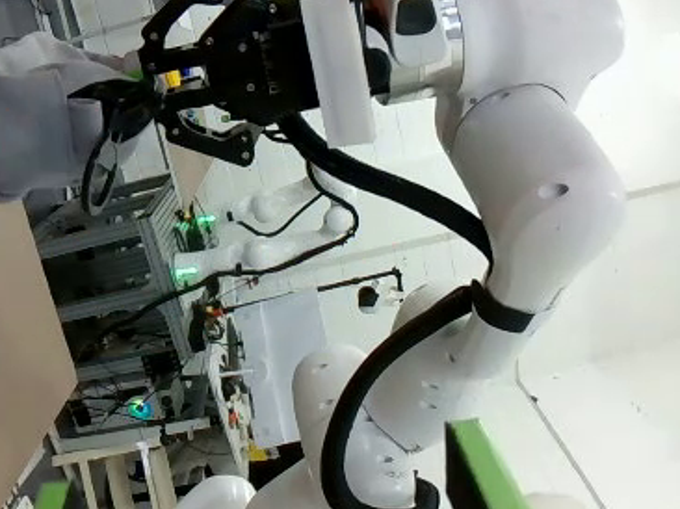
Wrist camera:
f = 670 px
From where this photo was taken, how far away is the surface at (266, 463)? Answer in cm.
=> Around 257.5 centimetres.
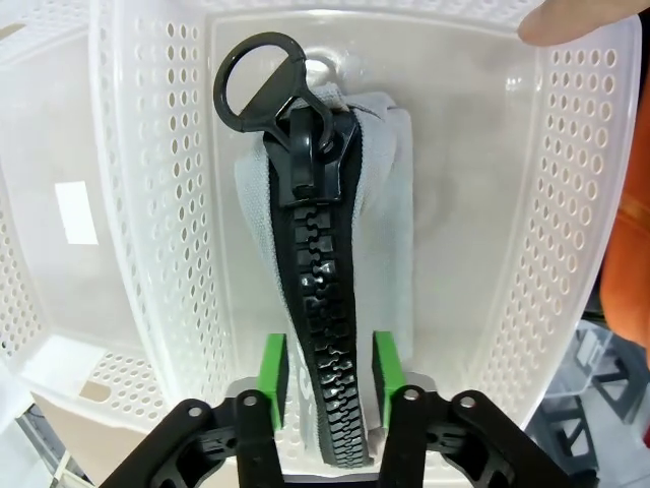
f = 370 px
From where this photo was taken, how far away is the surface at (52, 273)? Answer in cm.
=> Around 26.3 centimetres.
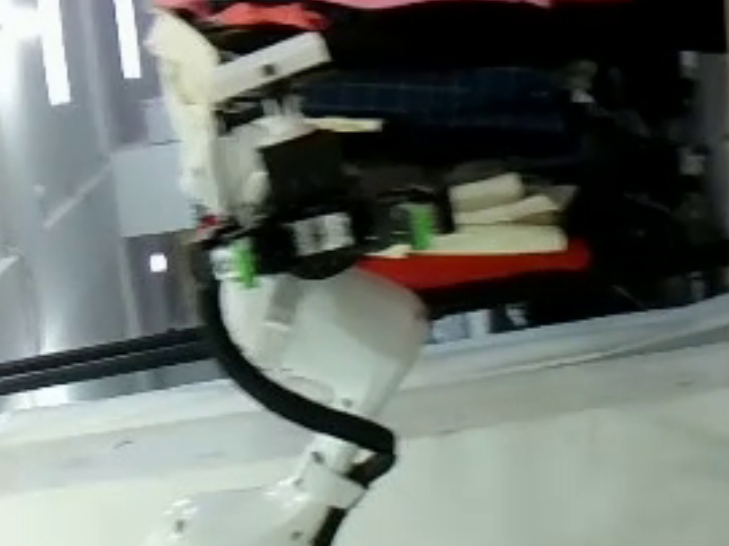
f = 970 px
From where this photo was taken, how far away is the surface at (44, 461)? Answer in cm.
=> Around 189.5 centimetres.
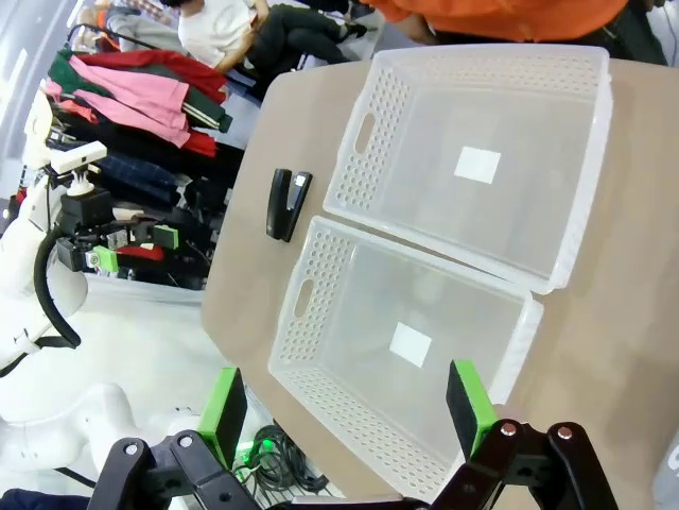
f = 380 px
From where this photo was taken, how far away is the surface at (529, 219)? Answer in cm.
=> Around 33.8 centimetres.
